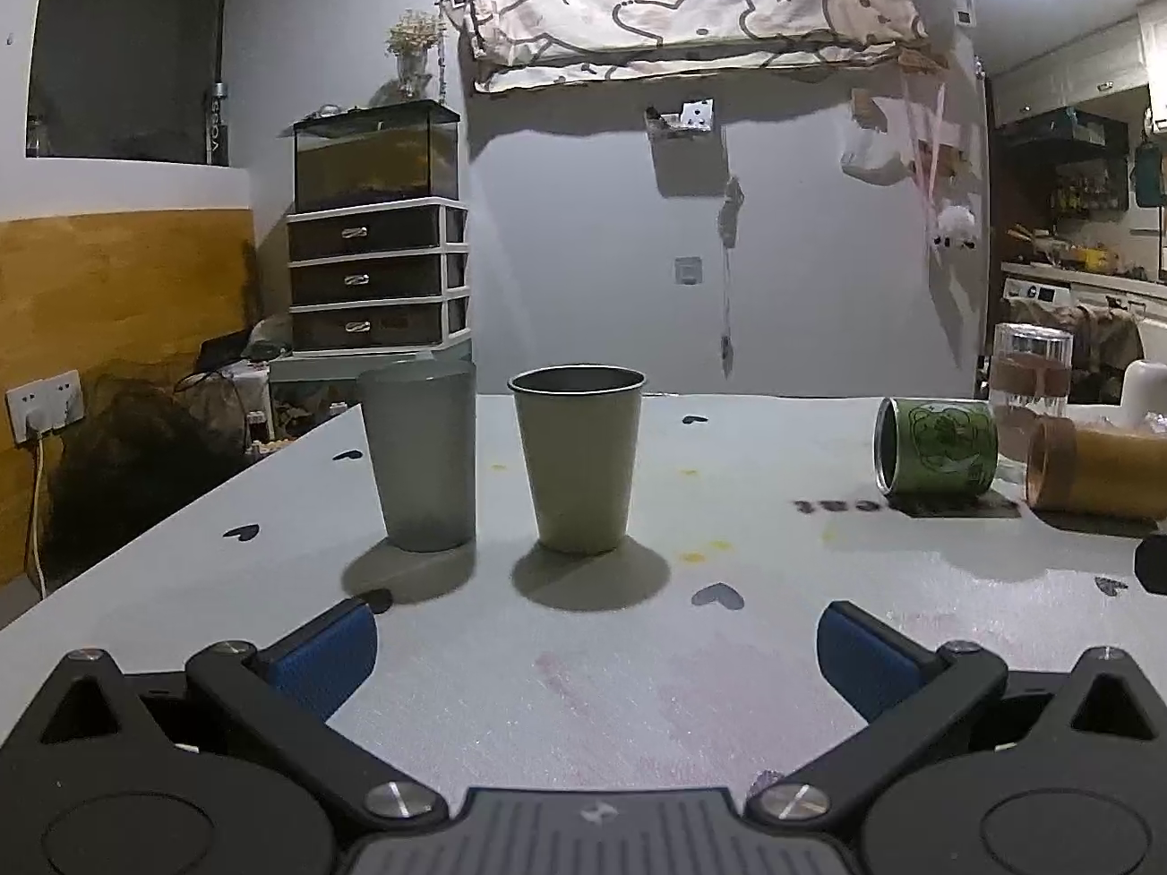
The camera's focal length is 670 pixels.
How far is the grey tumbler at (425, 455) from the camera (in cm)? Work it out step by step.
Physical size ≈ 6.4 cm
Edges: (371, 455), (474, 455)
Size in the image = 474 − 371 = 103 px
Distance from the camera = focal length × physical size / size in the image = 670 × 6.4 / 103 = 41.6 cm
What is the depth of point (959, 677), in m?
0.077
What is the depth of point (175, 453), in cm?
88.0
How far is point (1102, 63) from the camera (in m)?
1.751
